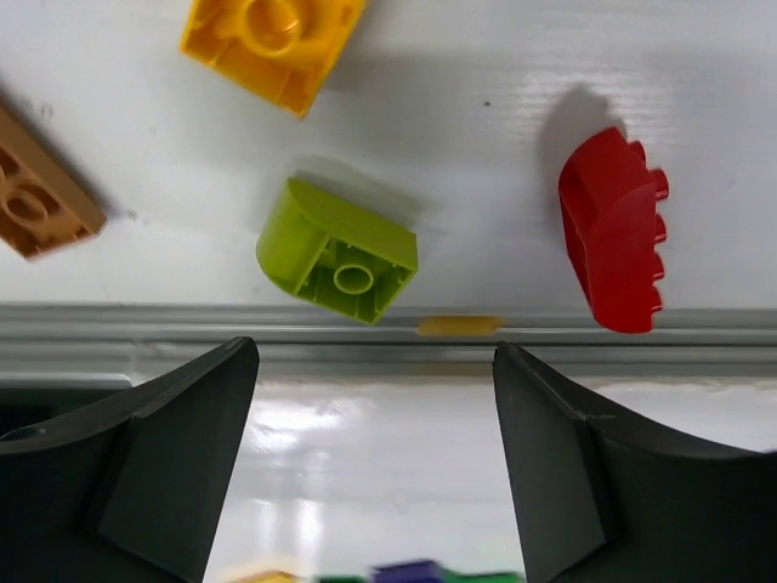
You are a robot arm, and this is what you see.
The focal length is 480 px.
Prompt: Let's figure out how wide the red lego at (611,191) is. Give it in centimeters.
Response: 3.3

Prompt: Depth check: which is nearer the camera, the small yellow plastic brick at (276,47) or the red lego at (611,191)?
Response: small yellow plastic brick

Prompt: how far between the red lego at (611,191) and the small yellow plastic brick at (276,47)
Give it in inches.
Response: 3.7

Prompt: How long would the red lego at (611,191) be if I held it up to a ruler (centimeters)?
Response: 6.5

